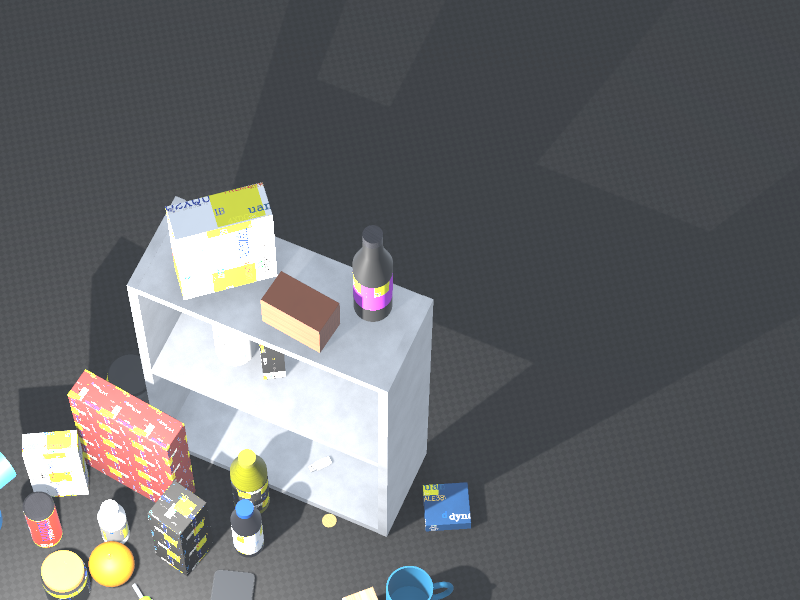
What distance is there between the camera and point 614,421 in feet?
14.957

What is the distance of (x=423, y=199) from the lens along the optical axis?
4750mm

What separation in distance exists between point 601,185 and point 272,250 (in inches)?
40.33

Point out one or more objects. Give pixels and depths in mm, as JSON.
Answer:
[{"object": "bottle", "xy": [372, 277], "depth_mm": 3838}, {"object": "jar", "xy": [65, 577], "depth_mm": 4321}]

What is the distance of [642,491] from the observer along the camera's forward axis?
14.767 ft

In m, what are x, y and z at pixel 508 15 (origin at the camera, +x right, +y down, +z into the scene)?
(0.205, -0.539, 4.926)

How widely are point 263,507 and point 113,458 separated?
0.892 feet

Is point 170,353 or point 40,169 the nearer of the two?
point 170,353

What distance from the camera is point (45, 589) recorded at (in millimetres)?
4344

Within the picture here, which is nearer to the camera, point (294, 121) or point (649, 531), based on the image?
point (649, 531)

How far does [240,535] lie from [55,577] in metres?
0.314

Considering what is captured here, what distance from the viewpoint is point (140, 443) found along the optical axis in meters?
4.259

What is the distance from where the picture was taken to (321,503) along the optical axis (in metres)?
4.468

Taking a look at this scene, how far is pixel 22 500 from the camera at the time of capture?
14.712 ft

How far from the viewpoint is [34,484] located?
4429 mm

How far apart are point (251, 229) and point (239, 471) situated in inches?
25.10

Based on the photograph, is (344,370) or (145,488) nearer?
(344,370)

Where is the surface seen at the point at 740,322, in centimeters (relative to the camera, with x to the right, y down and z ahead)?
(60.8, 4.0, 464.6)
